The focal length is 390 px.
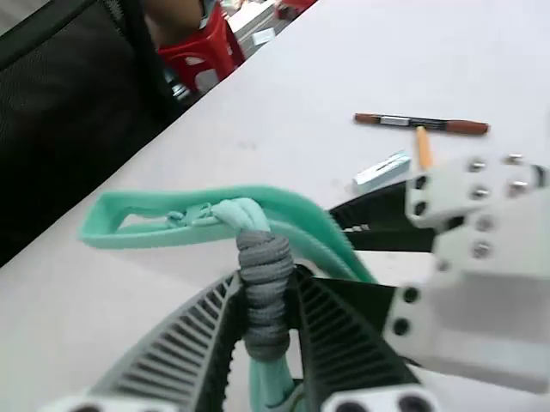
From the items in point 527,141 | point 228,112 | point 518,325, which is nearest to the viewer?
point 518,325

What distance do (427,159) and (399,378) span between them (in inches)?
12.72

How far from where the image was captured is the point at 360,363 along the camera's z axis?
8.3 cm

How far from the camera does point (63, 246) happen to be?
0.467 metres

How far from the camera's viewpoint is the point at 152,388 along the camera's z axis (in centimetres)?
7.7

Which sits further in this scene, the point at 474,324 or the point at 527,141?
the point at 527,141

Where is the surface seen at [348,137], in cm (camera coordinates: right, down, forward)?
(8.0, -7.7, 41.6)

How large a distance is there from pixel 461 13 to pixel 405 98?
0.452 feet

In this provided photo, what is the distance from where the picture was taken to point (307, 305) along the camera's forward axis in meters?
0.105

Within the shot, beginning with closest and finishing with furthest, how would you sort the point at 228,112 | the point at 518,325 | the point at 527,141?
the point at 518,325 → the point at 527,141 → the point at 228,112

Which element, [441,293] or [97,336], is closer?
[441,293]

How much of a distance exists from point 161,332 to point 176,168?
398 mm

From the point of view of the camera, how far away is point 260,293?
0.365ft

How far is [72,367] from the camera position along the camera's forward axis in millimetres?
386

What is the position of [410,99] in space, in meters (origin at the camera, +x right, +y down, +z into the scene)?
(0.146, -0.118, 0.416)

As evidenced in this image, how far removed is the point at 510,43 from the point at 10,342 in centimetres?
62.9

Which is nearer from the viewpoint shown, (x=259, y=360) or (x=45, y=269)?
(x=259, y=360)

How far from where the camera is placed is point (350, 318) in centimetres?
9.8

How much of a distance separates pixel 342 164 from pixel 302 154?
4.8cm

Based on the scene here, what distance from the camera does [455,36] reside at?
0.438 metres

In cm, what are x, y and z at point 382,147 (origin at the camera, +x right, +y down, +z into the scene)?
(11.1, -6.3, 39.6)

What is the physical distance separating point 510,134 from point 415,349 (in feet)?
1.051

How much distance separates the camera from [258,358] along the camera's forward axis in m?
0.119
